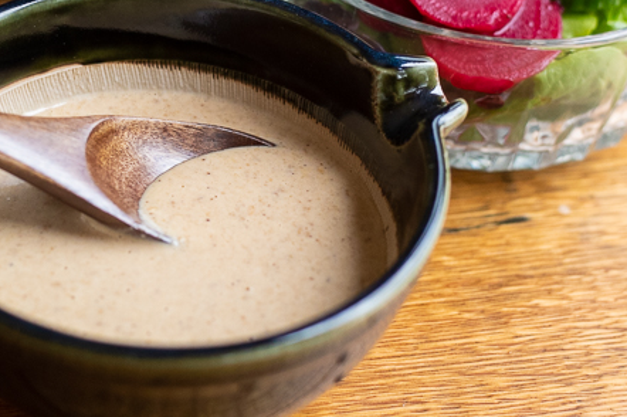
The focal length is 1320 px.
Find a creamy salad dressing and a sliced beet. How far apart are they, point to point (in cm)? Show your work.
Creamy salad dressing: at (209, 204), depth ≈ 35.4 cm
Sliced beet: at (500, 57), depth ≈ 39.3 cm
Difference across the image ≈ 9.6 cm
Depth difference = 39.3 − 35.4 = 3.9 cm
Distance = √(difference across the image² + depth difference²) = √(9.6² + 3.9²) = 10.4 cm
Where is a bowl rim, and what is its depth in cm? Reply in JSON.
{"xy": [192, 353], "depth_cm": 28.6}
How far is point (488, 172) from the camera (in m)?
0.432
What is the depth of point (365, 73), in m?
0.354
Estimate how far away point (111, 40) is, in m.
0.380
